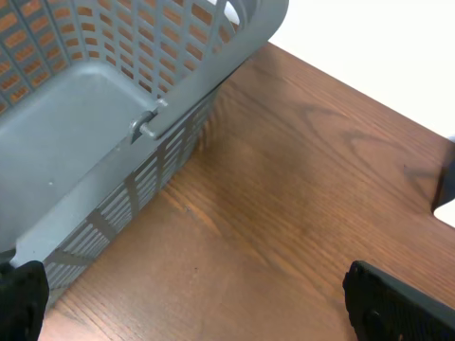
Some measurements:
> Does the grey basket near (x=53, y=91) lie closer than 20 centimeters to the tips of the claw? Answer yes or no.
No
